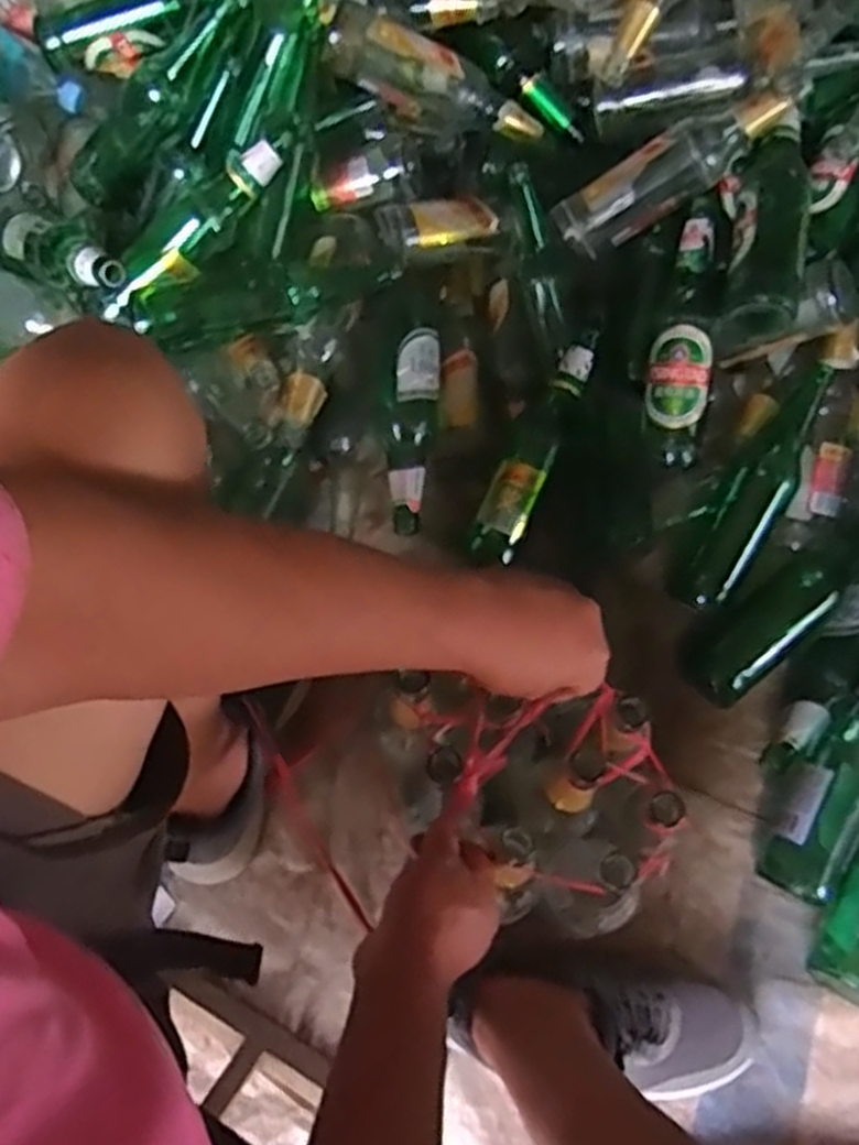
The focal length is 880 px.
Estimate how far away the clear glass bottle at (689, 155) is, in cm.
88.8
